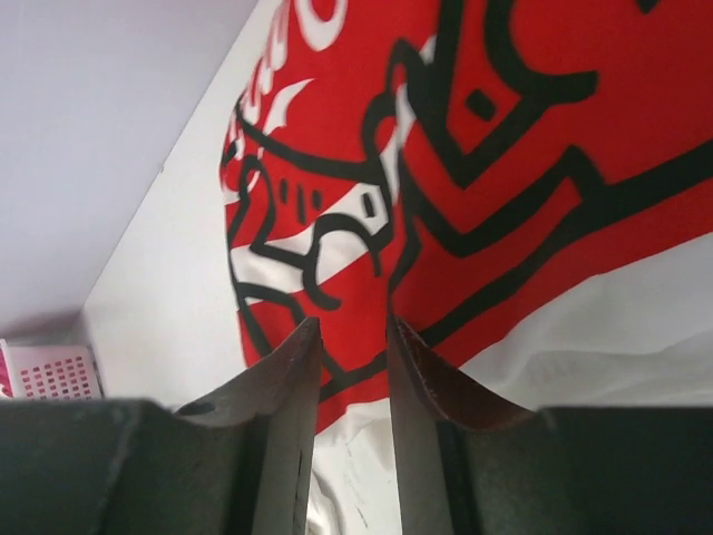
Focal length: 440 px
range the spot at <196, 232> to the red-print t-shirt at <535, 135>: 27.8 cm.
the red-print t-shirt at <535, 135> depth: 11.2 cm.
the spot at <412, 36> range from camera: 13.0 cm.
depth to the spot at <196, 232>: 33.2 cm.
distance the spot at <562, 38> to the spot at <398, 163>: 5.9 cm.
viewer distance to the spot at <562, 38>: 10.4 cm.
